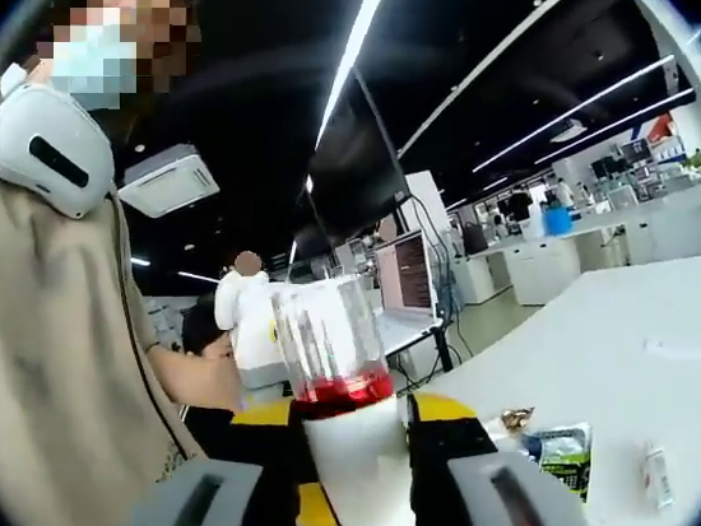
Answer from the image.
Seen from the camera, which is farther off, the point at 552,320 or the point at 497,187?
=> the point at 497,187
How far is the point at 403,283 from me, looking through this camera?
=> 0.78 m
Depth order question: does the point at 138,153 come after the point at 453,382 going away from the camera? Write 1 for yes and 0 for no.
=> 1
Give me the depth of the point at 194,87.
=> 1.47 m
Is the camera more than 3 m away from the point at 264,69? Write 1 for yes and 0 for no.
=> 0
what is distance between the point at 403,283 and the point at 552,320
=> 0.48 m
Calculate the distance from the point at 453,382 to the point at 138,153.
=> 2.90 m
